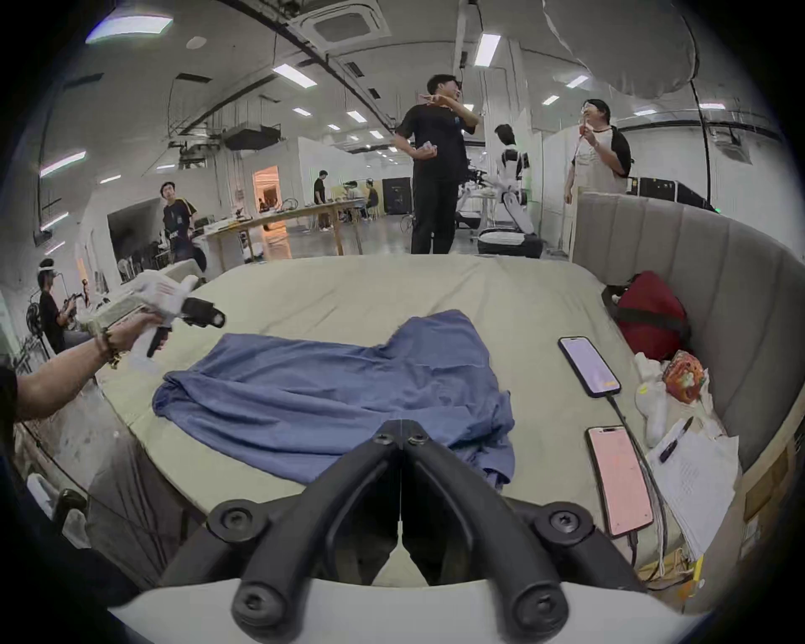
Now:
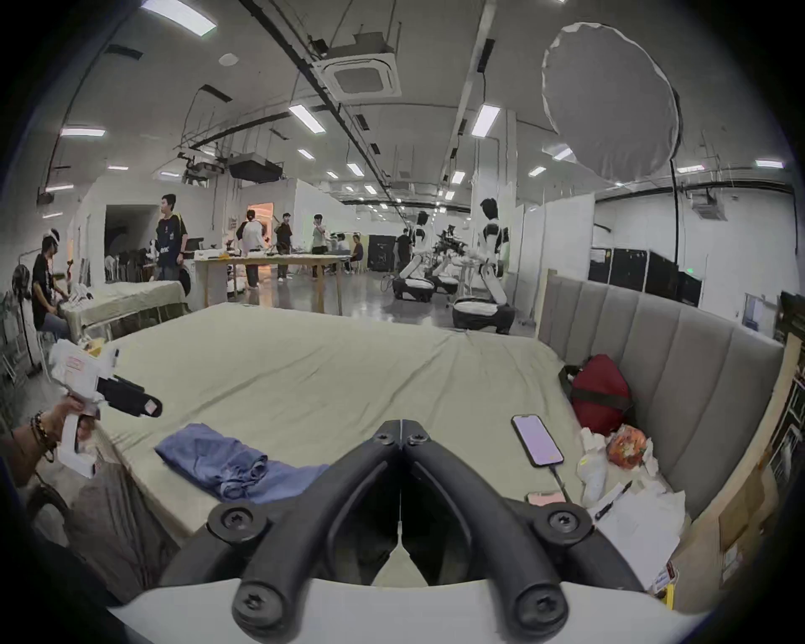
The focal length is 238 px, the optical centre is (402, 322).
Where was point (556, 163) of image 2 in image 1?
[570, 90]
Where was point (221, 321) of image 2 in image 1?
[236, 281]
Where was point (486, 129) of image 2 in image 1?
[490, 59]
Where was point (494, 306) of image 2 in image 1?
[521, 235]
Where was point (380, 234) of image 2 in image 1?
[394, 177]
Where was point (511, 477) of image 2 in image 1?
[567, 408]
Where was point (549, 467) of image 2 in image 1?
[607, 396]
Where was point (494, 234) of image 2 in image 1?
[513, 159]
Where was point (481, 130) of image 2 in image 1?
[484, 60]
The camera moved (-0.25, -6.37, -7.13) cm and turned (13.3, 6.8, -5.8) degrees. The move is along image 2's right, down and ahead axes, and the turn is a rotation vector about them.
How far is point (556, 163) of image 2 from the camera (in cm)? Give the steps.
In image 1: (570, 90)
Lens distortion: too large to triangulate
Depth ≈ 526.3 cm
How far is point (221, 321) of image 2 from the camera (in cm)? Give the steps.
In image 1: (236, 281)
Lens distortion: too large to triangulate
Depth ≈ 100.5 cm
